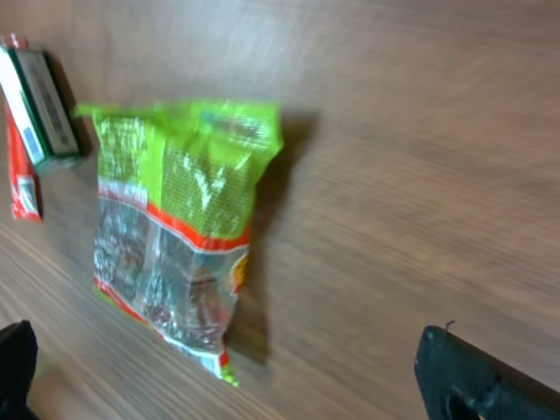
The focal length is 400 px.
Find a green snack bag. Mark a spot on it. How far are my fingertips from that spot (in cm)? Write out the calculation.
Where the fingertips would meet: at (225, 344), depth ≈ 9.5 cm
Green snack bag: at (187, 154), depth ≈ 22.0 cm
Forward = object depth - fingertip depth = 22.0 - 9.5 = 12.5 cm
Right of the fingertips ≈ -2.1 cm
Down from the fingertips ≈ -5.9 cm
Distance = sqrt(forward^2 + right^2 + down^2) = sqrt(12.5^2 + (-2.1)^2 + (-5.9)^2) = 14.0 cm
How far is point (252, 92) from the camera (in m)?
0.220
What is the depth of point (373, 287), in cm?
20.3
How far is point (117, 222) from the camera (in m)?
0.279
